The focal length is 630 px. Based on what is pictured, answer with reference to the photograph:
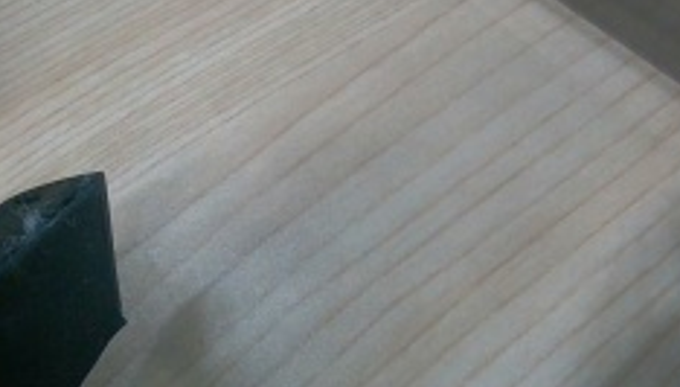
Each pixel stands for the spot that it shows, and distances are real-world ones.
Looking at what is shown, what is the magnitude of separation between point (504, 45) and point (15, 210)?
95 mm

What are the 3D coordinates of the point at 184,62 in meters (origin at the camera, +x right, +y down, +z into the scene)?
(-0.032, -0.027, 0.131)

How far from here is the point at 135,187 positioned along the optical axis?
120 millimetres

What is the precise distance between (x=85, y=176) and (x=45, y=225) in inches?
0.47

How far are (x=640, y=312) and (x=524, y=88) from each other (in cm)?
4.7

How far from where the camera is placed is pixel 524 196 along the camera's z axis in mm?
114

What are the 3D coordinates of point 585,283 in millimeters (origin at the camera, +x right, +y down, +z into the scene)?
(42, 15, 107)

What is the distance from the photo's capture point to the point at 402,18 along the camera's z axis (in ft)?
0.44

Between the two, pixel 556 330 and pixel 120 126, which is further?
pixel 120 126

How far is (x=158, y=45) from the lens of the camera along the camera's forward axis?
0.13 metres

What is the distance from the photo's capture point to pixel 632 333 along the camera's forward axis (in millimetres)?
103

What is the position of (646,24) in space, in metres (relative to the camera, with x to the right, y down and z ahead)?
(0.064, -0.035, 0.128)

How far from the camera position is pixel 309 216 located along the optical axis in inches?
4.53

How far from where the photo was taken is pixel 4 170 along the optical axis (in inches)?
4.84

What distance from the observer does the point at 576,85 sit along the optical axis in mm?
124

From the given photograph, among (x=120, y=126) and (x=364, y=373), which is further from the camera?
(x=120, y=126)

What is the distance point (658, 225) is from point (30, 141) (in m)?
0.12

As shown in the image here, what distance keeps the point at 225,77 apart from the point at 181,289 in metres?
0.04

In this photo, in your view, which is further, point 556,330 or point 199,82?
point 199,82

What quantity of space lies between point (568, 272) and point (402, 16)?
6.3cm

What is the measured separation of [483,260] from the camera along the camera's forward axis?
11.0cm
